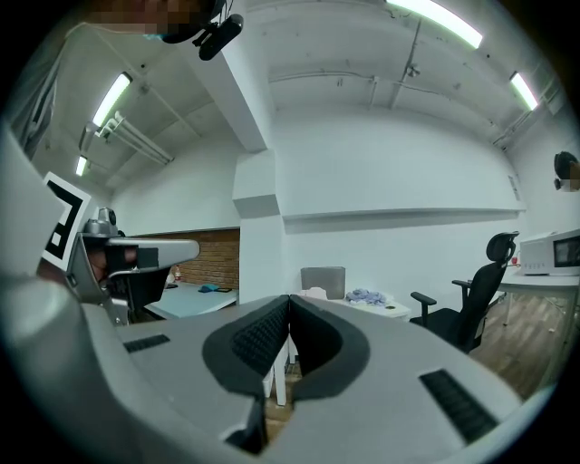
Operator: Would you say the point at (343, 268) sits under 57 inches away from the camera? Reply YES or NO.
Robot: YES
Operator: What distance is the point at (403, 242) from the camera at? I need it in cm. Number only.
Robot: 113.8
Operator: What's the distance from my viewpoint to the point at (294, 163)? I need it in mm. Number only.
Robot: 1335
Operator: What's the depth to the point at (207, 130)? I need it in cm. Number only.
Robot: 176.1
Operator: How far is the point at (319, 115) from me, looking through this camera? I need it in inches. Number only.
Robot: 56.5
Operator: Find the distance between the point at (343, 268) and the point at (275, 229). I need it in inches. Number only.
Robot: 26.0
